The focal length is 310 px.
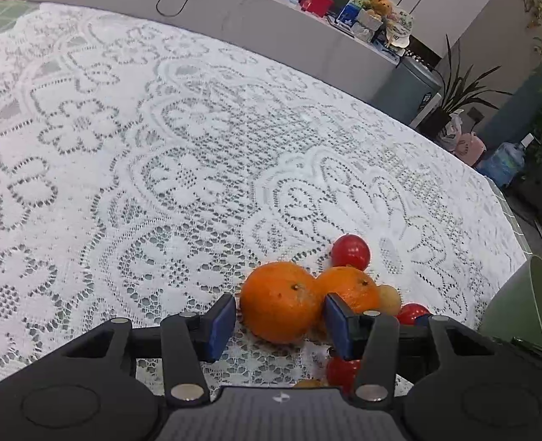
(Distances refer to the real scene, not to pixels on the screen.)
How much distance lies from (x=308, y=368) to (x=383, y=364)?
0.108 m

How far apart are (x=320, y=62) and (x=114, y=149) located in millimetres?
1560

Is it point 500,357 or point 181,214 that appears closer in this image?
point 500,357

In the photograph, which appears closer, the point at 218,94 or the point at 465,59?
the point at 218,94

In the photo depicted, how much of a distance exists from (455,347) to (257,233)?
14.9cm

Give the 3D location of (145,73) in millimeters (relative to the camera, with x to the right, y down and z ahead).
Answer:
(-123, -143, 265)

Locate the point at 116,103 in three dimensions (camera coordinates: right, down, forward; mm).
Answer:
(-128, -96, 224)

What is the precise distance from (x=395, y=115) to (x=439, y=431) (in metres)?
1.695

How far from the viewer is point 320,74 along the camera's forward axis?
155.0 cm

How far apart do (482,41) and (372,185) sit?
212.6 cm

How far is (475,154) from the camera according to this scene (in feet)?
6.212

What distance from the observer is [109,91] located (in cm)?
22.9

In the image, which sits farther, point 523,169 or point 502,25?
point 523,169

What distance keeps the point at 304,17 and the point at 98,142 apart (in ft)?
4.849

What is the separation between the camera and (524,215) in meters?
2.265

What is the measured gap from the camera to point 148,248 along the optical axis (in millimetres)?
168

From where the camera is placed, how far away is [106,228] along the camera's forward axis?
16.2 centimetres

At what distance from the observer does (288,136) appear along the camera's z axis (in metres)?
0.299

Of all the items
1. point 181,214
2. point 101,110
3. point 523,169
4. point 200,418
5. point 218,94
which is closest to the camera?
point 200,418

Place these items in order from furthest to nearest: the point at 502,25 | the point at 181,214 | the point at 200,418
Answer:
the point at 502,25 > the point at 181,214 > the point at 200,418

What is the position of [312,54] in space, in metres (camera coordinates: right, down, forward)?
(0.207, -0.860, 1.463)

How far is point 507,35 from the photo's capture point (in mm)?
1417

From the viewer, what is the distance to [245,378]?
14.7cm
